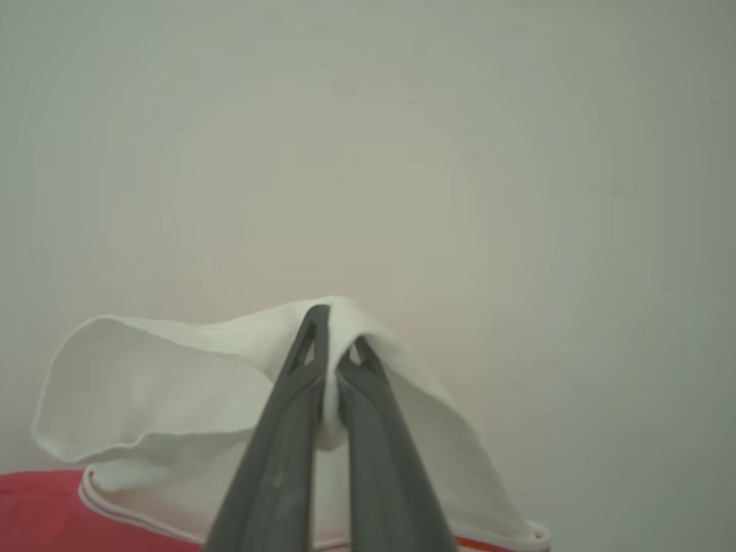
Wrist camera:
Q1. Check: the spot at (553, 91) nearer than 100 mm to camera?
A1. Nope.

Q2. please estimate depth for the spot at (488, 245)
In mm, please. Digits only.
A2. 278

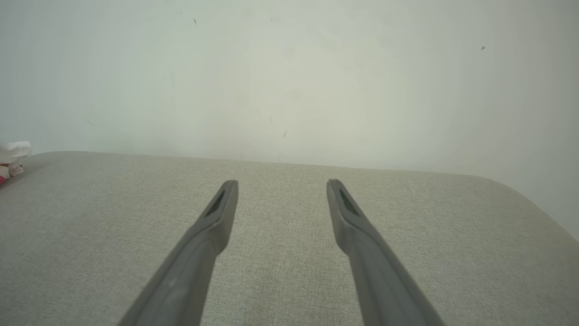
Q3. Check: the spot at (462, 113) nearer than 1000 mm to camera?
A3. Yep.

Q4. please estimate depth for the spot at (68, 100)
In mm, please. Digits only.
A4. 571

